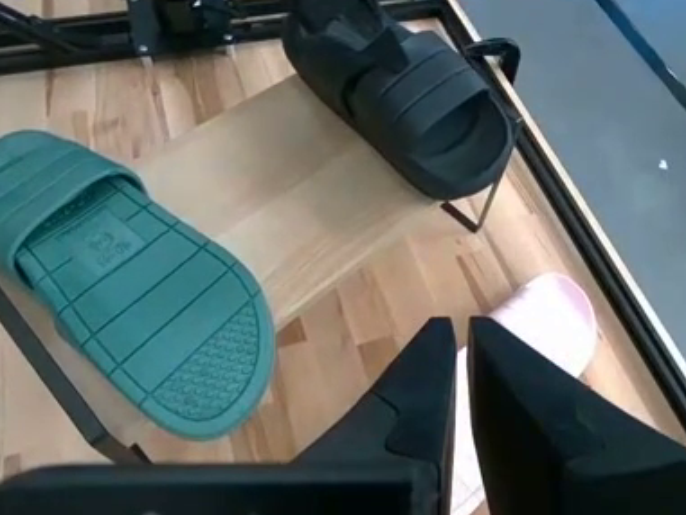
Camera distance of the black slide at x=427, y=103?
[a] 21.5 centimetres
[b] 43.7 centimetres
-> [b] 43.7 centimetres
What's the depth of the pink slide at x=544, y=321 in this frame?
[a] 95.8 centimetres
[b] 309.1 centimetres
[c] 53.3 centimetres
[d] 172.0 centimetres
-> [c] 53.3 centimetres
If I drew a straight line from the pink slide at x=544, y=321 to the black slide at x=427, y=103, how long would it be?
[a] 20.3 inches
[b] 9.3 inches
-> [b] 9.3 inches
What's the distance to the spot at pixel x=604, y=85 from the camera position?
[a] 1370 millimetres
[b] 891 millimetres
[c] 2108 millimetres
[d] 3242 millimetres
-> [c] 2108 millimetres
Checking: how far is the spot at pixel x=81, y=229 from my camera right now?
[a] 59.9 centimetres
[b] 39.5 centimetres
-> [b] 39.5 centimetres
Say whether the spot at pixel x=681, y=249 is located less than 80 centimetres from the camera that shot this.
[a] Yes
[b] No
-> [b] No
